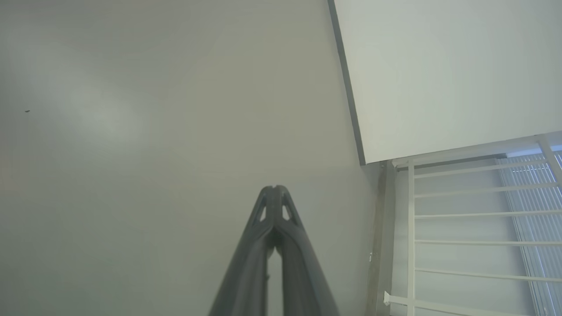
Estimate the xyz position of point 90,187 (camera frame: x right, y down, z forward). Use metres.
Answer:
(-0.352, 0.062, 0.390)

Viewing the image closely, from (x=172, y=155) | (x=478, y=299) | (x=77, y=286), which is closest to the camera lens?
(x=77, y=286)

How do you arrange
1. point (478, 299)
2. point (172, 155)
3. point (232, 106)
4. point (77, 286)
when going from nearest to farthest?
point (77, 286) < point (172, 155) < point (232, 106) < point (478, 299)

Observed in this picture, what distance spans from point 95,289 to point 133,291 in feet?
0.225

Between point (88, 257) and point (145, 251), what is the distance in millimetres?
97

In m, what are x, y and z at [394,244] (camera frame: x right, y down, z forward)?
(0.684, 0.537, 1.264)

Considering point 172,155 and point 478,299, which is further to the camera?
point 478,299

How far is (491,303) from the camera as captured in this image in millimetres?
885

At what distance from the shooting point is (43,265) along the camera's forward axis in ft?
1.044

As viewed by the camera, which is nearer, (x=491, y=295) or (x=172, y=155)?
(x=172, y=155)

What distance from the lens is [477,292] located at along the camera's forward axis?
937 millimetres

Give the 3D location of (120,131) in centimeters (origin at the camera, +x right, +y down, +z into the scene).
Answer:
(-33.5, -4.9, 44.5)

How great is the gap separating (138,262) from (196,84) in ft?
1.513

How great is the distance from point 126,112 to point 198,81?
0.726 feet

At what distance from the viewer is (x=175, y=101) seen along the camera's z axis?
553 mm

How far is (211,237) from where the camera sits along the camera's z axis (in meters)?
0.561

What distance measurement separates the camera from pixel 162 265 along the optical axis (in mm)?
461

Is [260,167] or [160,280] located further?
[260,167]

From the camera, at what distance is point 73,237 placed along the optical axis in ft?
1.179

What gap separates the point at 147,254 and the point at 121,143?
24.0 cm

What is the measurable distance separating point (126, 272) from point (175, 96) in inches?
16.17

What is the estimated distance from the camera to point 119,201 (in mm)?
423

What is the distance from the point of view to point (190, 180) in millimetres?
547
